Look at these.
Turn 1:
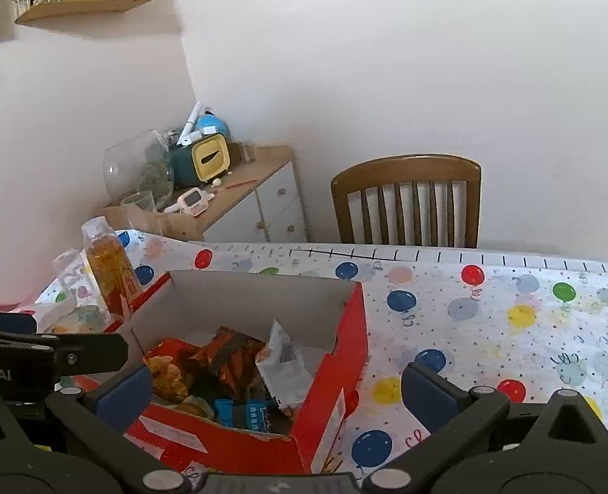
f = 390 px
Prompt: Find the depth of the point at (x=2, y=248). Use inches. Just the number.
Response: 26.6

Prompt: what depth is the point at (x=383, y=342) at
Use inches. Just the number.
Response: 18.3

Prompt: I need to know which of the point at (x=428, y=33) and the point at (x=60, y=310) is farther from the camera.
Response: point at (x=428, y=33)

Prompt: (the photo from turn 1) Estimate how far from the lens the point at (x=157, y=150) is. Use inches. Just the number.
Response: 39.9

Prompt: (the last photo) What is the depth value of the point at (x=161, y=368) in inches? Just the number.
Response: 15.7

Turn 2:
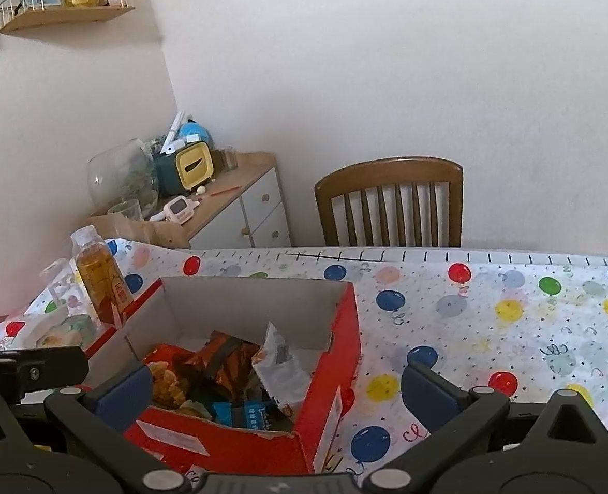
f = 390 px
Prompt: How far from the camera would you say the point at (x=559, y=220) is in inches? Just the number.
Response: 43.3

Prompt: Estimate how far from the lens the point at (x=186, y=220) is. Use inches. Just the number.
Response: 36.0

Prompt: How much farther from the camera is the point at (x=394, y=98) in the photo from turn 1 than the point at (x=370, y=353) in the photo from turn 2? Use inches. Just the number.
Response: 25.5

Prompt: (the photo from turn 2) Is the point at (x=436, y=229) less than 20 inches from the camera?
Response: No.

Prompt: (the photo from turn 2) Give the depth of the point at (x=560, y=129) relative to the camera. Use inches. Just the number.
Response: 38.3

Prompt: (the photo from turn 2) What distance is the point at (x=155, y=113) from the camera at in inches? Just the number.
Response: 47.0

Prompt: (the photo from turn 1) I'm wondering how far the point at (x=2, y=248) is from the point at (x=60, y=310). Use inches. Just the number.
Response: 15.1

